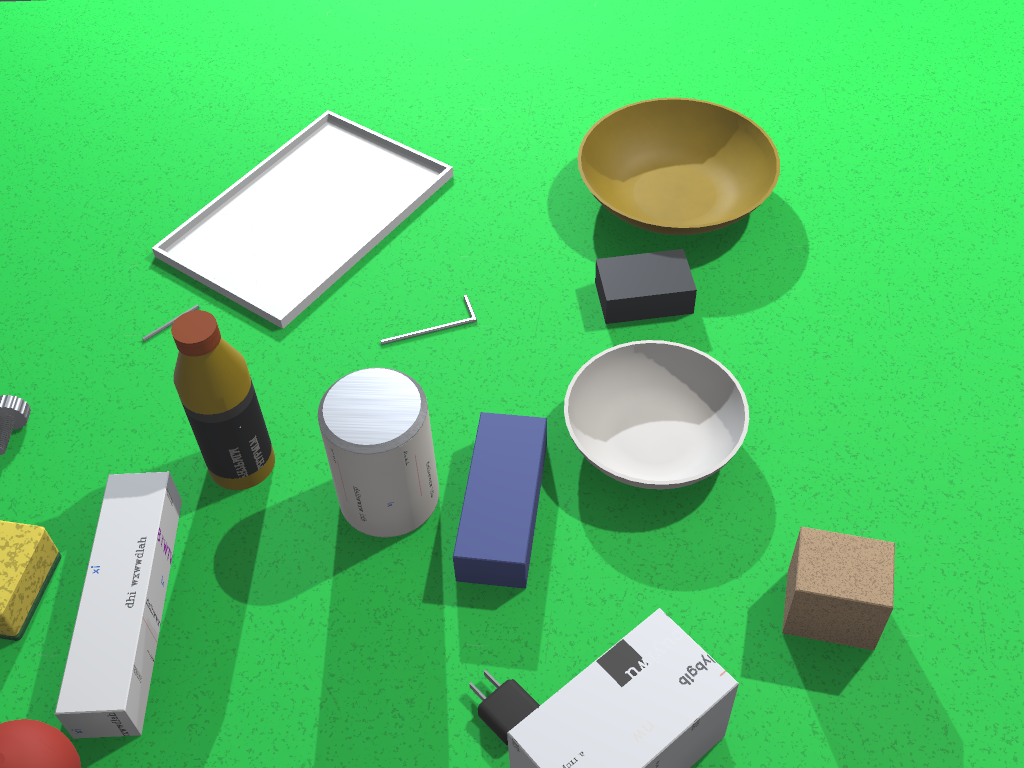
The block at (645, 286) is at a depth of 96 cm.
The hex key at (436, 328) is at a depth of 97 cm.
The bowl at (656, 414) is at a depth of 91 cm.
The spot at (588, 705) is at a depth of 68 cm.
The plug at (504, 706) is at a depth of 75 cm.
The spot at (341, 393) is at a depth of 79 cm.
As far as I can tell, the spot at (441, 404) is 93 cm from the camera.
